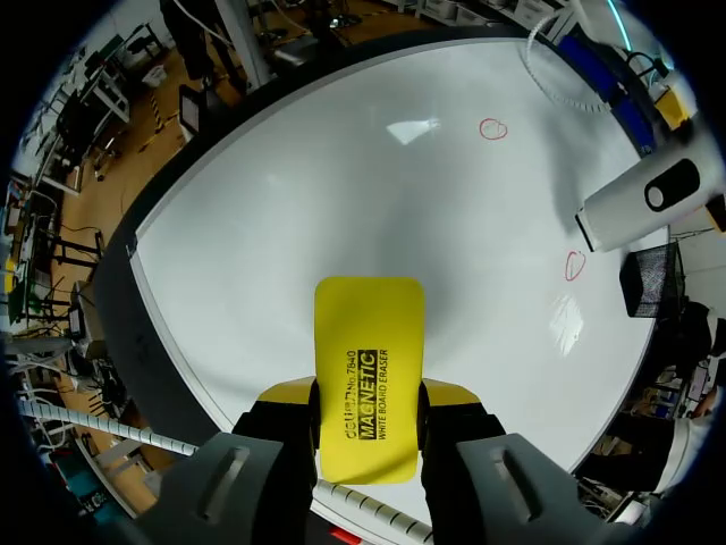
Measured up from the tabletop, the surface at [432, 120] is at 0.000m.
